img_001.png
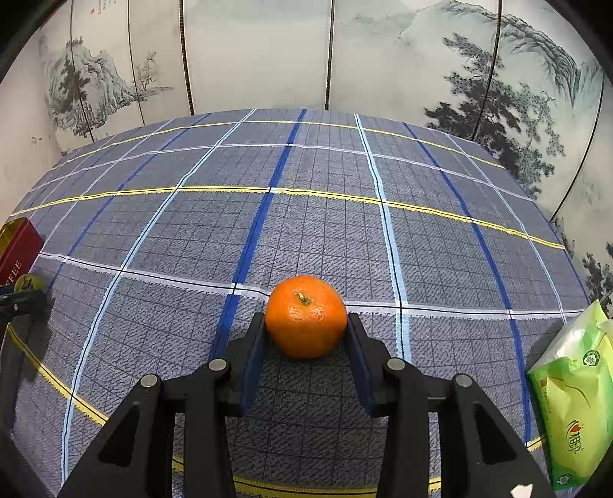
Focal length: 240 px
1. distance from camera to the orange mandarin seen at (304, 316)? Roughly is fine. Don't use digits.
ninety-nine millimetres
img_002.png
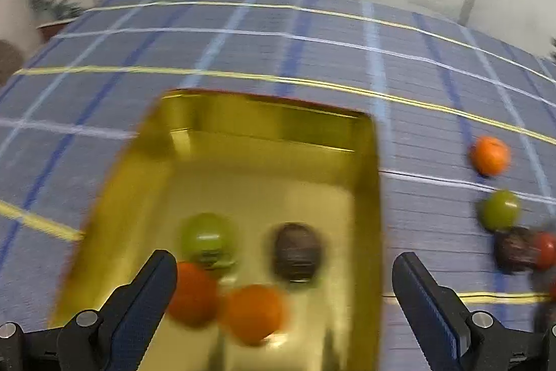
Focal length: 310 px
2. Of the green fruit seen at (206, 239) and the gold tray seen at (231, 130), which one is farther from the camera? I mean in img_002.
the gold tray
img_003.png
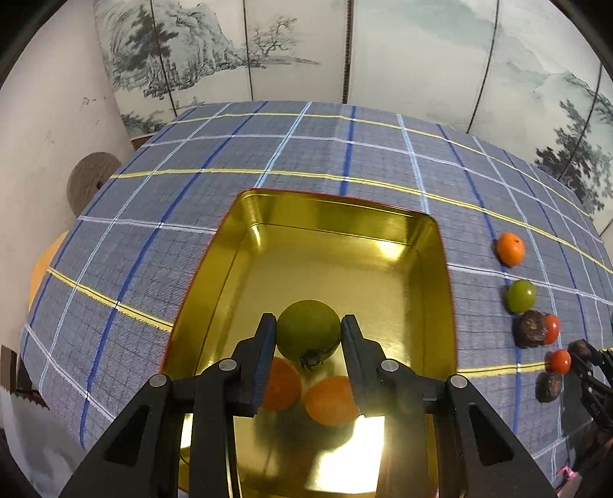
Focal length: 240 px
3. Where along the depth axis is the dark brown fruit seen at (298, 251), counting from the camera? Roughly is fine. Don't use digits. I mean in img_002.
one hundred seventy-eight millimetres
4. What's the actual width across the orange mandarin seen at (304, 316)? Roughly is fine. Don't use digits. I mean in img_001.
thirty-eight millimetres
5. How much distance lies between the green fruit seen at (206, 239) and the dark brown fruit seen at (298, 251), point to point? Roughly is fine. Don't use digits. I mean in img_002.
fifty-five millimetres
